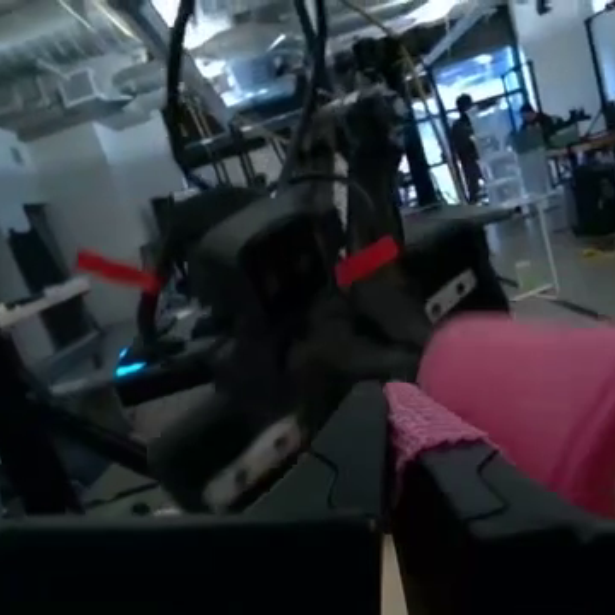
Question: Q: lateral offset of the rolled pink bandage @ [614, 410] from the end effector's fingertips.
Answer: Estimate: 0.041 m to the right.

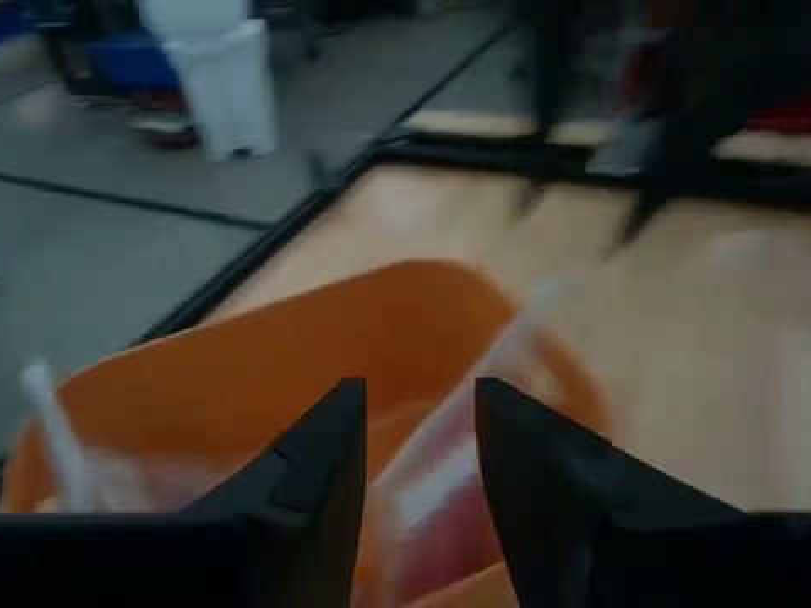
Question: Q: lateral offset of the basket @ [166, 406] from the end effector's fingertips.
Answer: Estimate: 0.137 m to the left.

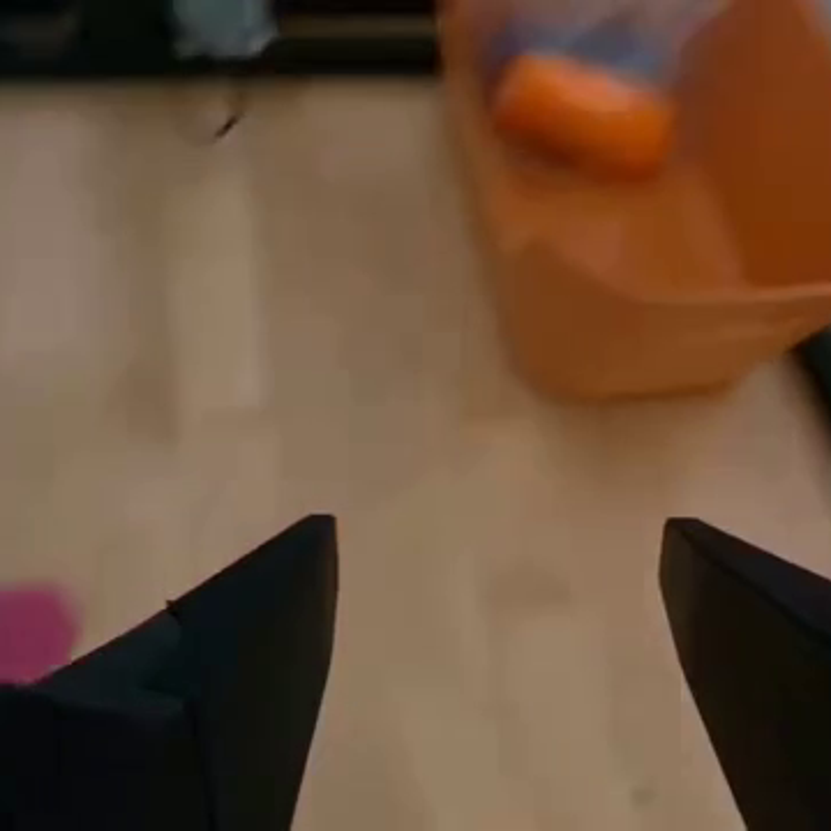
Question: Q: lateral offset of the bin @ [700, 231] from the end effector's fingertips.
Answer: Estimate: 0.153 m to the right.

